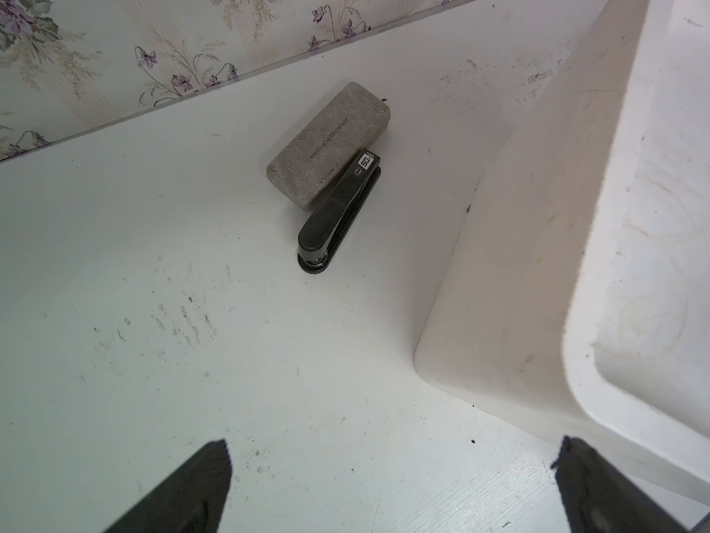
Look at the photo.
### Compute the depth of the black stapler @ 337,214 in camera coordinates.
It's about 14.4in away.

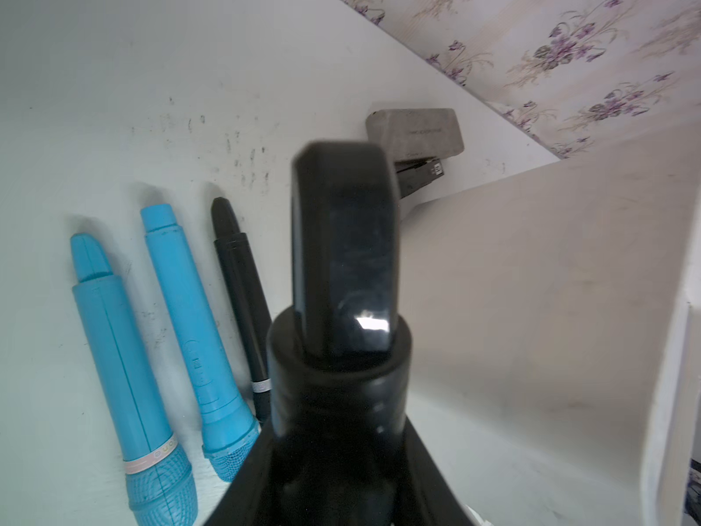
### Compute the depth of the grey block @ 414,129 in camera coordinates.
It's about 16.1in away.

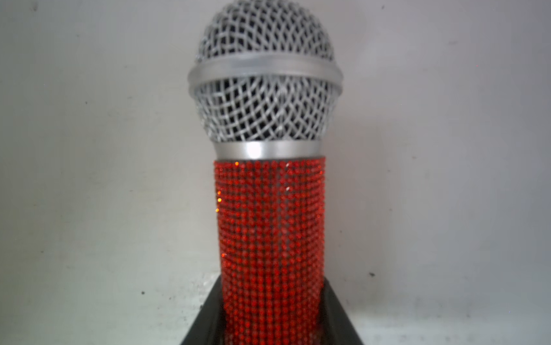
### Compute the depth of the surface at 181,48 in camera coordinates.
It's about 4.2in away.

